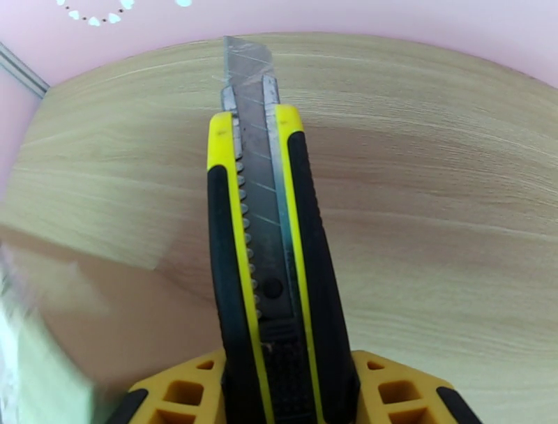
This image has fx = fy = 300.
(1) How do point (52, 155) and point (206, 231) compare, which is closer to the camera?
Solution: Of point (52, 155) and point (206, 231), the shallower in depth is point (206, 231).
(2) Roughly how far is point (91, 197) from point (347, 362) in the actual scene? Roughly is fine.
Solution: From point (91, 197) to point (347, 362) it is 33 cm.
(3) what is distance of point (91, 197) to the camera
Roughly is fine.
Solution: The z-distance from the camera to point (91, 197) is 28 cm.
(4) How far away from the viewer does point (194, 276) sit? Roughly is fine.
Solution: The z-distance from the camera to point (194, 276) is 23 cm.
